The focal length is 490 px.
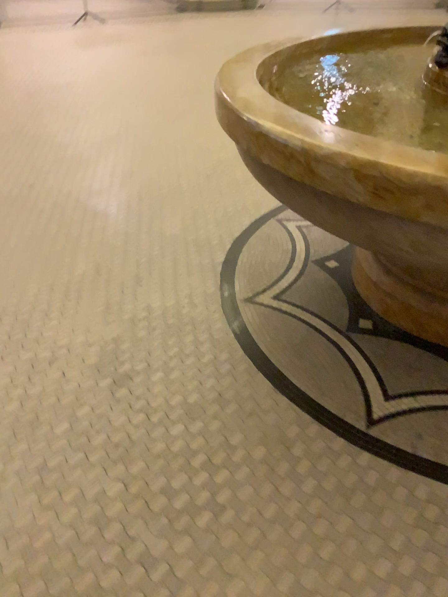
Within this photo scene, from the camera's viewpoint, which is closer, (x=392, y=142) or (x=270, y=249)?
(x=392, y=142)

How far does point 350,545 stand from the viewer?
3.78 feet

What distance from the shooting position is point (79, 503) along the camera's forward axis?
4.13 ft

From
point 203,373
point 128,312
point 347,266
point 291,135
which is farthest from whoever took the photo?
point 347,266

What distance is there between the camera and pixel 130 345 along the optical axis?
5.74 ft

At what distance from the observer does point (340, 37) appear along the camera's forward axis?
2.15 m

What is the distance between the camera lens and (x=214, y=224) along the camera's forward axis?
2467mm

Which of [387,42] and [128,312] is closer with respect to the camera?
[128,312]

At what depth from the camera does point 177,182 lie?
9.54ft

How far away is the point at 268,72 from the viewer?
1828 mm

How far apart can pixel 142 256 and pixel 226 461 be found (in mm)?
1141

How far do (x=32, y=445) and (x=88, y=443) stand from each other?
0.16 meters

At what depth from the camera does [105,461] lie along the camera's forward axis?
136 centimetres

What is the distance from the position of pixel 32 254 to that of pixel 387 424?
1696 mm

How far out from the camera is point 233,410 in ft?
4.91

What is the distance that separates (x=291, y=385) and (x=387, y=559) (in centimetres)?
57

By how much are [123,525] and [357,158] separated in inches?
39.7

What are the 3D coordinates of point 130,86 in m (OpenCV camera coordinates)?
(-0.92, -2.05, 4.91)

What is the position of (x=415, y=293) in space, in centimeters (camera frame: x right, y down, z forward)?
(67, 1, 171)

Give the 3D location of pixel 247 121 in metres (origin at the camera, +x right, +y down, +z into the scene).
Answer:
(0.06, -0.43, 1.24)

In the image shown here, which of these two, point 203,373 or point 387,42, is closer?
point 203,373

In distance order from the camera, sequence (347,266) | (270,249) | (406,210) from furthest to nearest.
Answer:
(270,249) → (347,266) → (406,210)

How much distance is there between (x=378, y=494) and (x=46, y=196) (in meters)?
2.35
